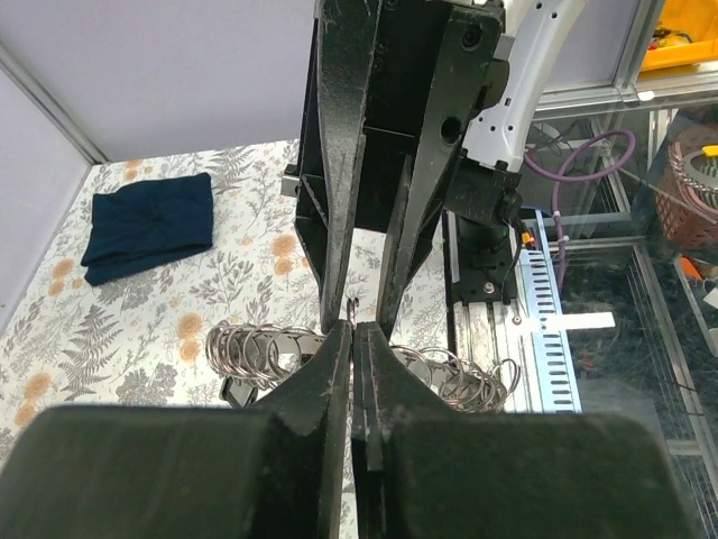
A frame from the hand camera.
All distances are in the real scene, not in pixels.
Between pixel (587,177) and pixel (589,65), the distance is 23 cm.
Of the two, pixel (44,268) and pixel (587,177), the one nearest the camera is pixel (587,177).
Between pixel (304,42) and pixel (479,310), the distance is 52 cm.
